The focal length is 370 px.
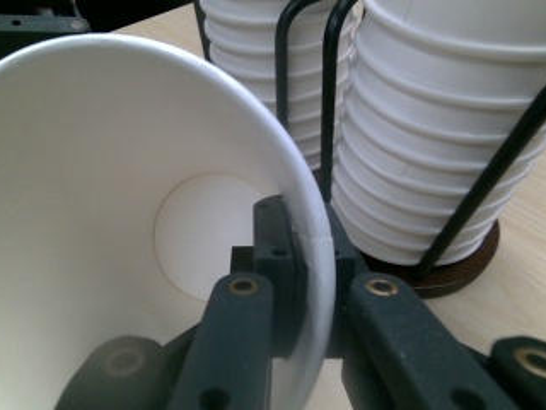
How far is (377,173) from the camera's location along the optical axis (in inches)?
6.46

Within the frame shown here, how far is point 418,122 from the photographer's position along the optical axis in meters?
0.138

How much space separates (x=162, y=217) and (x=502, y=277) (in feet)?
0.605

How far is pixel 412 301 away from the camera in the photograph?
67 mm

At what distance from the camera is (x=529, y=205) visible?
0.241 metres

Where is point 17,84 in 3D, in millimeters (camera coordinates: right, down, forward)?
(-62, -29, 86)

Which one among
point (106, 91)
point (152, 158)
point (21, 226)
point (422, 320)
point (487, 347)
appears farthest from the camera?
point (487, 347)

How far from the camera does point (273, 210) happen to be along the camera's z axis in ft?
0.309

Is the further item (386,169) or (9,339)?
(386,169)

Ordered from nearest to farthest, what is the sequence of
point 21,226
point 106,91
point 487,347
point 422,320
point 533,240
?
point 422,320 → point 106,91 → point 21,226 → point 487,347 → point 533,240

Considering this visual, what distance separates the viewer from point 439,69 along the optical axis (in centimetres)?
12.3

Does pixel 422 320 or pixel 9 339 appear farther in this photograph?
pixel 9 339

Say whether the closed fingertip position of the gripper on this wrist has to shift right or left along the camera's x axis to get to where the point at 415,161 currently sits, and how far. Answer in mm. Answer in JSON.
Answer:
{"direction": "right", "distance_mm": 52}

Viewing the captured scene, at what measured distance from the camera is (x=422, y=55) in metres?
0.124

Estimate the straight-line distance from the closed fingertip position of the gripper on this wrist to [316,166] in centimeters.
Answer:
14.2

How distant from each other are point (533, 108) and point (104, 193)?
0.512 feet

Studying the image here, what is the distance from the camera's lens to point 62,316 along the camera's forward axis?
13.3 cm

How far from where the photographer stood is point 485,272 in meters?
0.210

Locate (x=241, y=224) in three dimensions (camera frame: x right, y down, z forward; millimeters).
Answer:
(-15, 9, 169)

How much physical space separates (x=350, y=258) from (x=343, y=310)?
1.1 cm

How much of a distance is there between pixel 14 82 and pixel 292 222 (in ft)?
0.246

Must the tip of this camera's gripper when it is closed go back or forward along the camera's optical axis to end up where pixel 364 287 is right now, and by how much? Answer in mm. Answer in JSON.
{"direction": "back", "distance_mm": 41}

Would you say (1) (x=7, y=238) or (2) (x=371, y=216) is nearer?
(1) (x=7, y=238)

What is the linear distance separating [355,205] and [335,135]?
0.038 meters

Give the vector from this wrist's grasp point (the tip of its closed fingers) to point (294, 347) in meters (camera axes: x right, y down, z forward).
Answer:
(0.001, 0.023, -0.035)

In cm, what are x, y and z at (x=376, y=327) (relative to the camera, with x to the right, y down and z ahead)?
(1.7, 2.0, 6.1)

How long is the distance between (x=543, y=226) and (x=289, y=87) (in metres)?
0.175
